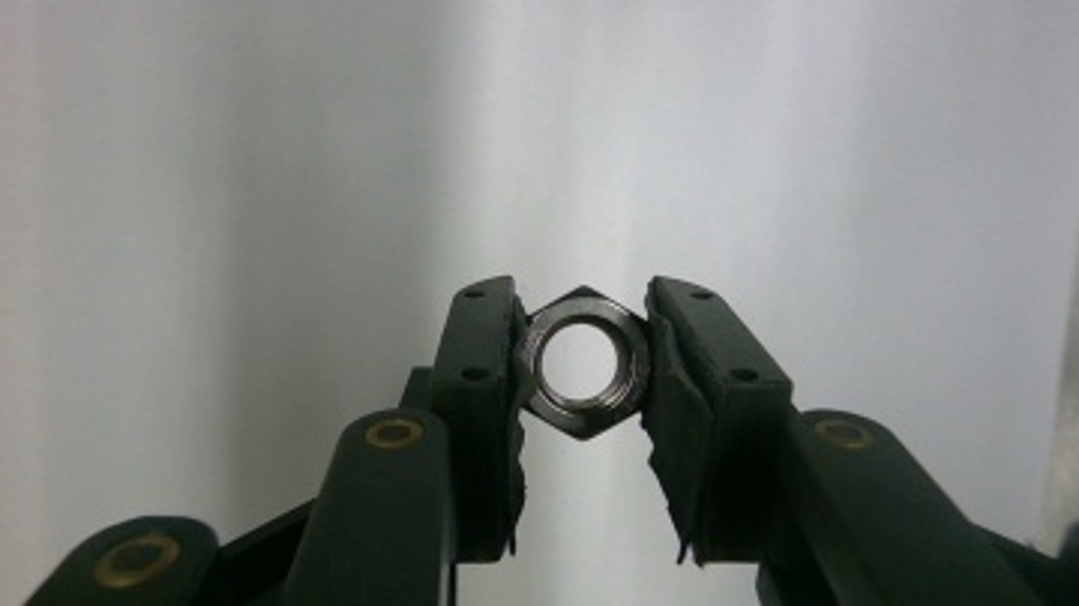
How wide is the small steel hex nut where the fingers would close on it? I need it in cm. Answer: 1.9
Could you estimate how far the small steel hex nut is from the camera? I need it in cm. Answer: 9.6
